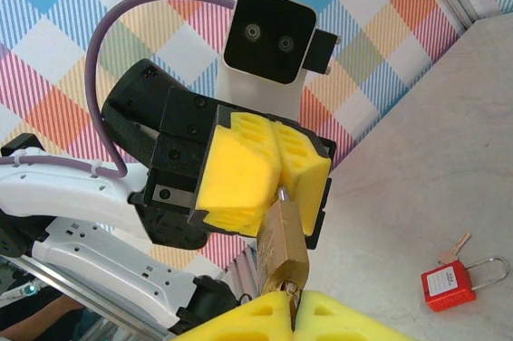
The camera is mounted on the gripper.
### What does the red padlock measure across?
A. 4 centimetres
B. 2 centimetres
A. 4 centimetres

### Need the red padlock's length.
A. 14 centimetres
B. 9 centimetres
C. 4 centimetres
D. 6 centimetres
B. 9 centimetres

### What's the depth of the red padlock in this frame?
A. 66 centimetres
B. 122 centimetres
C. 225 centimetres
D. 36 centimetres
D. 36 centimetres

